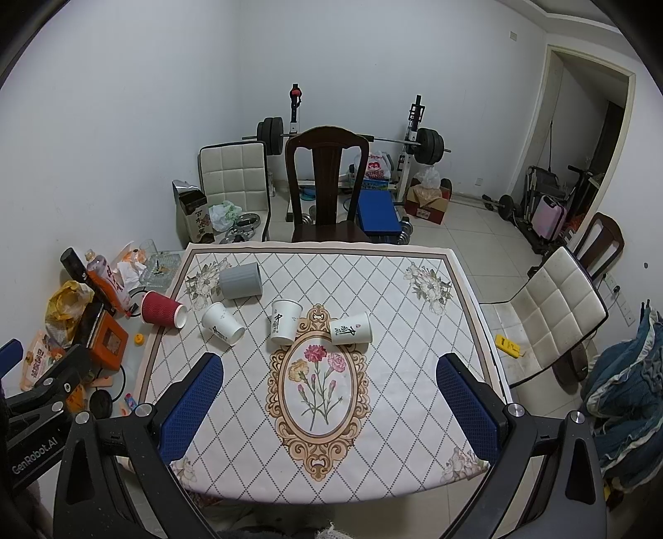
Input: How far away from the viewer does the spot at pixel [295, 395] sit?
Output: 1.6 ft or so.
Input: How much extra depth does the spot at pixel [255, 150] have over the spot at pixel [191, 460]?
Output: Close to 2.9 ft.
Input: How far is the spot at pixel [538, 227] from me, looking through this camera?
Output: I'd say 6.9 ft.
